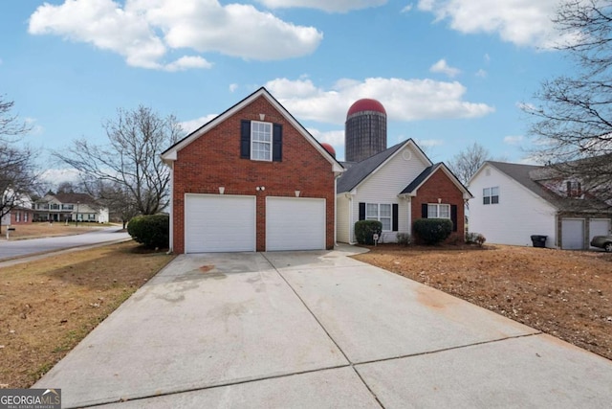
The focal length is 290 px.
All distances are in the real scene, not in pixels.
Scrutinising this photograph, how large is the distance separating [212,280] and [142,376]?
408 cm

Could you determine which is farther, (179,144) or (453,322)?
(179,144)

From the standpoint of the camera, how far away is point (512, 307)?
5207 millimetres

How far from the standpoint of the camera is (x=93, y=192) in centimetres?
1939

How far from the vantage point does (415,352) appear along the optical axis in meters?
3.53

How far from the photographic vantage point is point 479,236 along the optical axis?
16266 millimetres

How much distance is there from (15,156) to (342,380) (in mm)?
24596

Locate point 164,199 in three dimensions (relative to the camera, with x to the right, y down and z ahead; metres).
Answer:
(-9.85, -0.33, 20.27)

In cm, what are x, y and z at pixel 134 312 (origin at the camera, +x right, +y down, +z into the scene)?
(-282, 178, 477)

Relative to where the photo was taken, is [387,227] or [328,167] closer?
[328,167]

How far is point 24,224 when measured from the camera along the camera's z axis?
164 feet

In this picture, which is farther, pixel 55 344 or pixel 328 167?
pixel 328 167

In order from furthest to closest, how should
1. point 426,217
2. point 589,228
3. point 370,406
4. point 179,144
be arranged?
point 589,228 > point 426,217 > point 179,144 > point 370,406

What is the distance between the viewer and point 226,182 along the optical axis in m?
11.6

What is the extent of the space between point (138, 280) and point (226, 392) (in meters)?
5.38

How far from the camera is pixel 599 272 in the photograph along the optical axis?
8.65m

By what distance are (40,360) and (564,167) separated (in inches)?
703

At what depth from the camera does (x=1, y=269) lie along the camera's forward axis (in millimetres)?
8688

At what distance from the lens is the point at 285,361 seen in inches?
128

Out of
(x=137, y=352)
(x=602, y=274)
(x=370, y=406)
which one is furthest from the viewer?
(x=602, y=274)

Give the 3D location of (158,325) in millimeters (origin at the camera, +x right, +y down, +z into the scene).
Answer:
(-2170, 1770, 4262)

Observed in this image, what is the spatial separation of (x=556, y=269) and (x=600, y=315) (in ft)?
15.3

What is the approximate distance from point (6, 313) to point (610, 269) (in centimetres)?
1520
